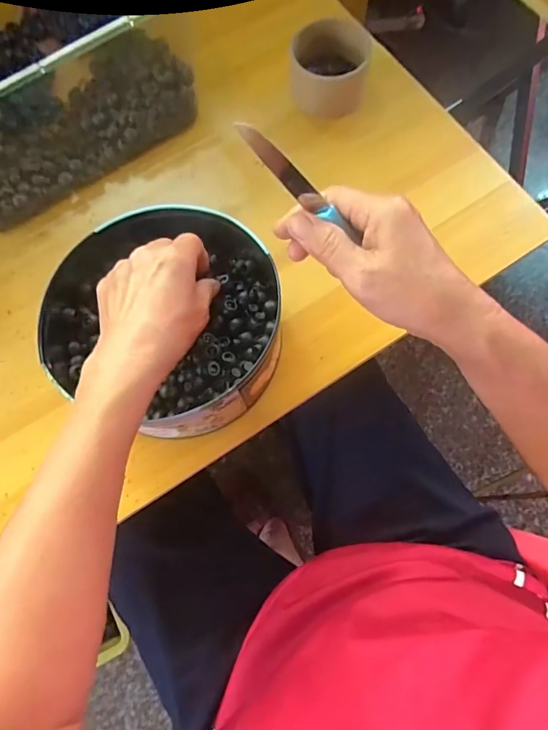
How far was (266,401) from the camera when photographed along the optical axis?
0.420 m

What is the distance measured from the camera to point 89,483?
0.273m

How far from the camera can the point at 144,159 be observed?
485mm

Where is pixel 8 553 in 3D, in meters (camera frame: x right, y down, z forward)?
(-0.150, 0.106, 0.254)

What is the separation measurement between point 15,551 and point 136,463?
5.79 inches

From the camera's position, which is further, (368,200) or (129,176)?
(129,176)

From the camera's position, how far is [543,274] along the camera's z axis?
3.277 feet

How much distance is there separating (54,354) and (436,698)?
365mm

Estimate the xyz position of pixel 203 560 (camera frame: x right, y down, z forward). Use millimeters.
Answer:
(-73, 203, 468)

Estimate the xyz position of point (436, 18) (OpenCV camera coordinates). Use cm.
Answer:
(43.1, -92.0, 119.6)

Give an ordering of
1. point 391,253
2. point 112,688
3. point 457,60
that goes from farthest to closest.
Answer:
point 457,60
point 112,688
point 391,253

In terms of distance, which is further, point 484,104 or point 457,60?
point 457,60

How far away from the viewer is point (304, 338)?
424 millimetres

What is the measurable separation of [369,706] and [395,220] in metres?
0.257

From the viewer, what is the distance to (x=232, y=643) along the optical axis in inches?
17.42

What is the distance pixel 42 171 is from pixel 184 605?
1.500 ft

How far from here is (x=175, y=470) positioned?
39.9 centimetres

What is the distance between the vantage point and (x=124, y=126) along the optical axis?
17.98 inches

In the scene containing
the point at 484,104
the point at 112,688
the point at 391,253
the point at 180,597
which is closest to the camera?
the point at 391,253

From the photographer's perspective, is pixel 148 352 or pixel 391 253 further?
pixel 148 352

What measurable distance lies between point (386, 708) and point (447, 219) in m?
0.424

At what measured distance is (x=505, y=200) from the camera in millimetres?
451

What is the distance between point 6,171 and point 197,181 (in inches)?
7.53
